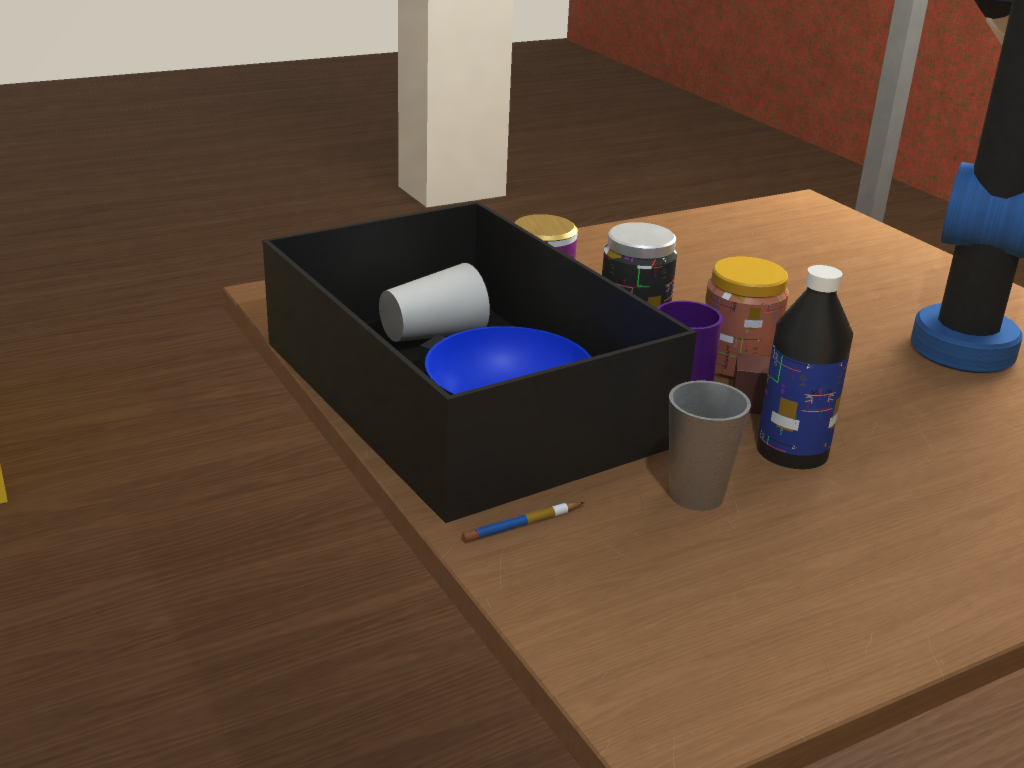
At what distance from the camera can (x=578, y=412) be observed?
102.6 centimetres

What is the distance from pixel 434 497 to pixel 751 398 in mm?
360

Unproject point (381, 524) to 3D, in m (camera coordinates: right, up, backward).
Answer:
(-0.256, -0.276, -2.319)

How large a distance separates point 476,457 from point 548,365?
24.0 centimetres

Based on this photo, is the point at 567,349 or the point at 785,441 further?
the point at 567,349

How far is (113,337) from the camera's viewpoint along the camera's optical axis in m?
2.973

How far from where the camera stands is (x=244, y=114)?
15.535 feet

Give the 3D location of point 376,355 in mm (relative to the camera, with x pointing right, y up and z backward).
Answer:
(-119, 25, -1036)

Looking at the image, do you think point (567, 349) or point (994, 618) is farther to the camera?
point (567, 349)

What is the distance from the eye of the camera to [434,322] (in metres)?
1.242

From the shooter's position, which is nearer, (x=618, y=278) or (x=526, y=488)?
(x=526, y=488)

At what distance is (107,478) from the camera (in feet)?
7.936

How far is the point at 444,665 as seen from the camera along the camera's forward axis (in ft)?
6.477

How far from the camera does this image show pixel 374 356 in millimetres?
1041

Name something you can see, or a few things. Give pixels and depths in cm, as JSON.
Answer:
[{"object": "cup", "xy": [704, 441], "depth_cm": 98.6}]

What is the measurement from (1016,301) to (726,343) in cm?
46.8

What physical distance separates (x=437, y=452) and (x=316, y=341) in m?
0.238

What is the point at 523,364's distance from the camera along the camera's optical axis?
1.207 metres
